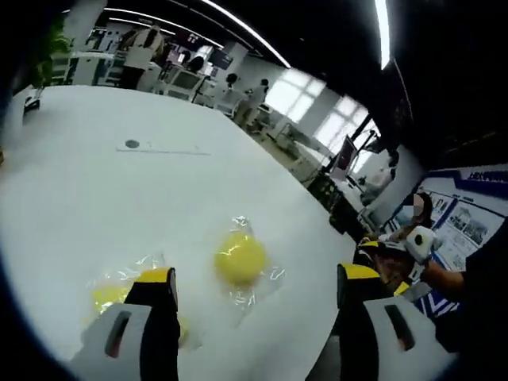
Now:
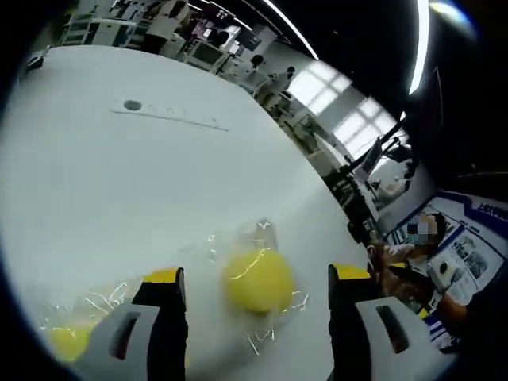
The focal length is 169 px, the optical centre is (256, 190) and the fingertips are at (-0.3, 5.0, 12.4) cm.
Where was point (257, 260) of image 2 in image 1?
[236, 246]
